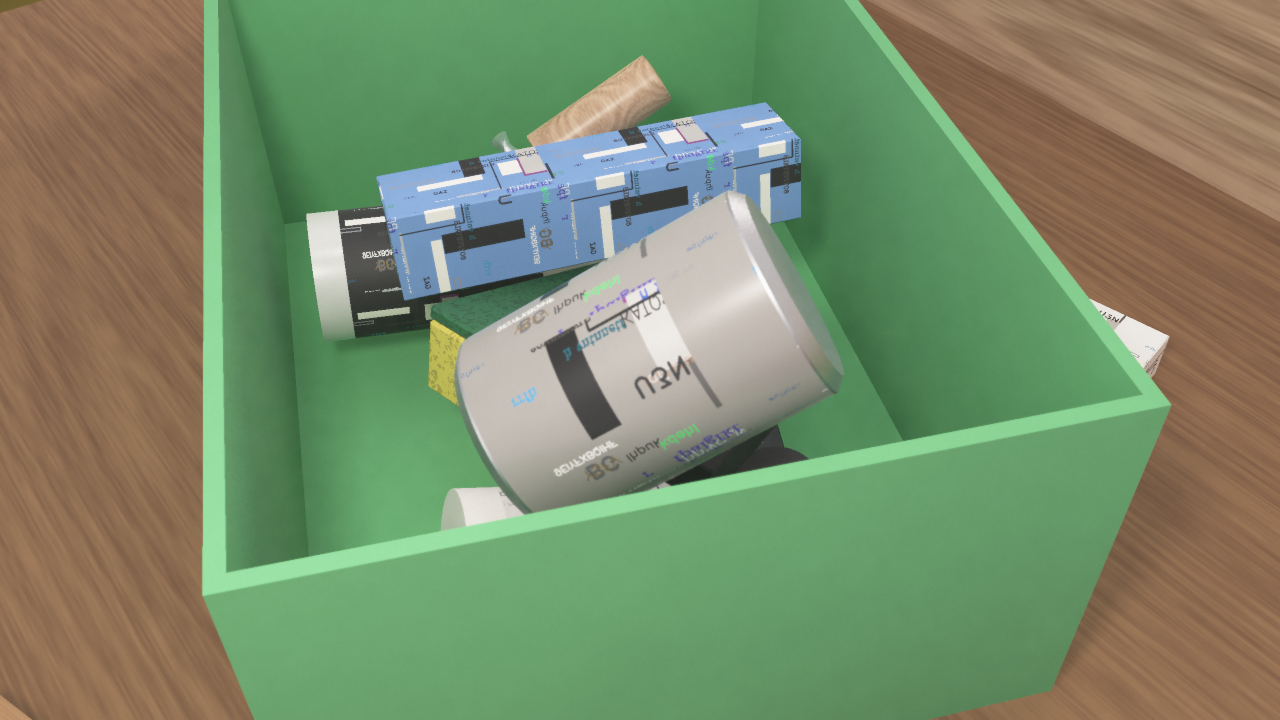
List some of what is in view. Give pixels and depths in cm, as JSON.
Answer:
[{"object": "box", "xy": [581, 196], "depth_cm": 54.2}, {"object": "can", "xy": [647, 362], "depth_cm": 37.6}]

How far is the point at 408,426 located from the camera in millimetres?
620

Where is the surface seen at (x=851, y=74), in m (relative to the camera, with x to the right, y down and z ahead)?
(0.101, -0.137, 0.597)

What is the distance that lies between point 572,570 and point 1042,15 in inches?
26.62

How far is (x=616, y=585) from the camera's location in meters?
0.391

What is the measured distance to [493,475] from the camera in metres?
0.394

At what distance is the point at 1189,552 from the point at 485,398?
354 millimetres

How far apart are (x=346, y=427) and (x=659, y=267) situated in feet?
0.948

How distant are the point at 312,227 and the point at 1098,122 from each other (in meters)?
0.580

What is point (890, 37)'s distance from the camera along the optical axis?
89.9cm

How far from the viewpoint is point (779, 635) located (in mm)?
435

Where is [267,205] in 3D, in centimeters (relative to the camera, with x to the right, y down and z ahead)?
(-19.6, -8.1, 65.6)

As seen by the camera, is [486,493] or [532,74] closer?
[486,493]

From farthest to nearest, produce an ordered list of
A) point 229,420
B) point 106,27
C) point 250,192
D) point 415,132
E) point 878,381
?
point 106,27 → point 415,132 → point 878,381 → point 250,192 → point 229,420

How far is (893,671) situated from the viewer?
0.472 m

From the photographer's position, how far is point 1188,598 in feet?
1.801

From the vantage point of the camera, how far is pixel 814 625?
0.436 m

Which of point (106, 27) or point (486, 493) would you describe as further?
point (106, 27)
